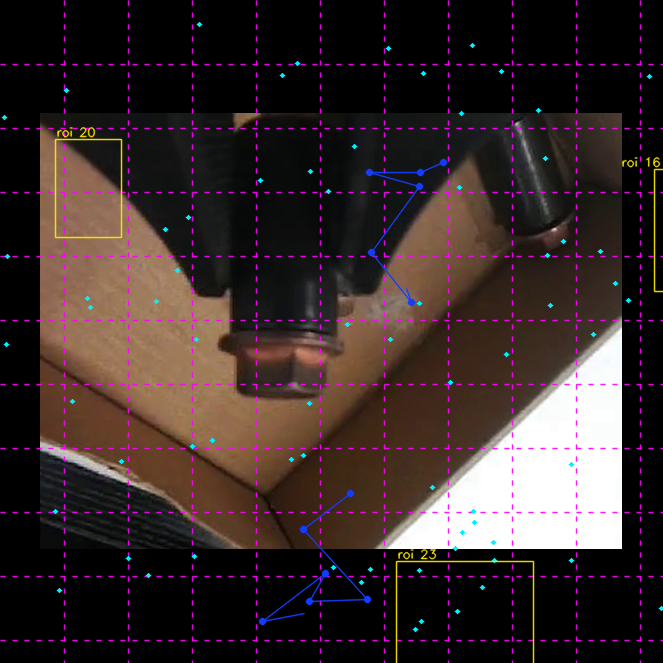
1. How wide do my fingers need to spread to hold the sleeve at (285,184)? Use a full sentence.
The breadth of the sleeve at (285,184) is about 16 millimetres.
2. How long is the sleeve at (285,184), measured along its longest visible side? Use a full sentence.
From one end to the other, the sleeve at (285,184) is roughly 44 millimetres.
